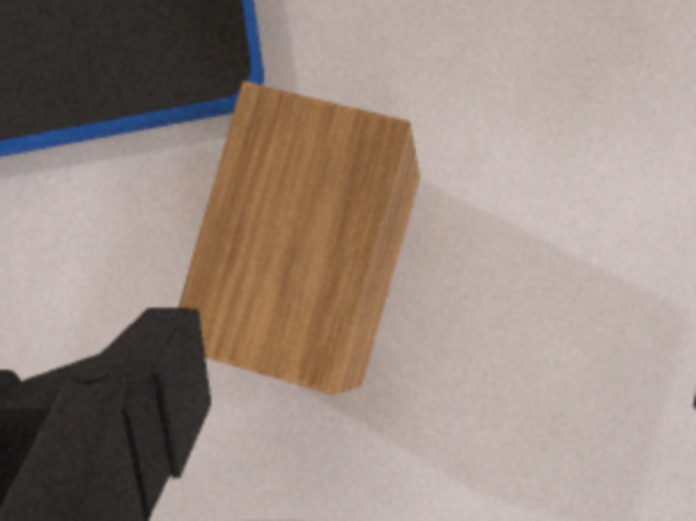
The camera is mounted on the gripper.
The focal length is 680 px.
- the block at (x=302, y=237) camera distance: 14.8 cm
- the spot at (x=182, y=168) camera distance: 20.8 cm
- the spot at (x=488, y=382) camera distance: 18.6 cm
- the spot at (x=453, y=496) camera distance: 18.2 cm
